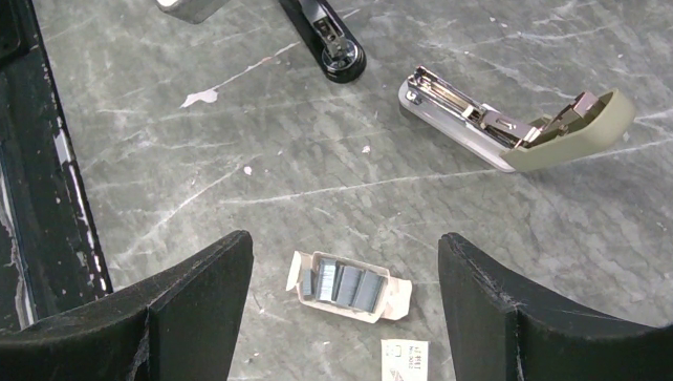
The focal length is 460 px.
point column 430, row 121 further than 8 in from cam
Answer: yes
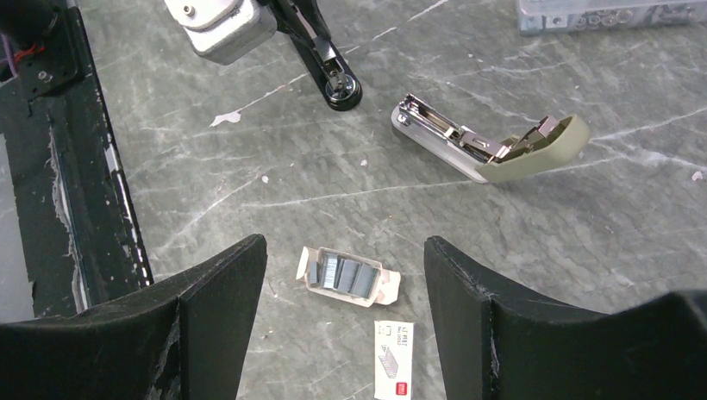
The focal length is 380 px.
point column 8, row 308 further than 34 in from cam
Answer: no
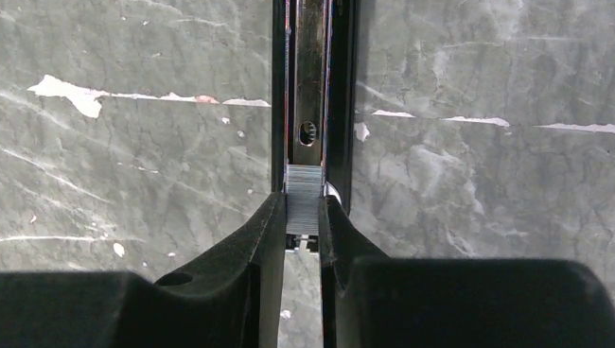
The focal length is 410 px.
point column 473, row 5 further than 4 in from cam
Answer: yes
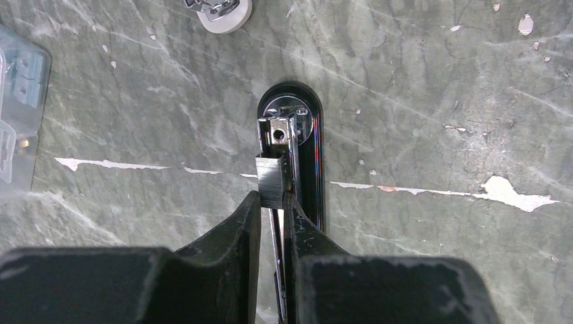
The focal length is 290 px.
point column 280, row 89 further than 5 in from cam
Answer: yes
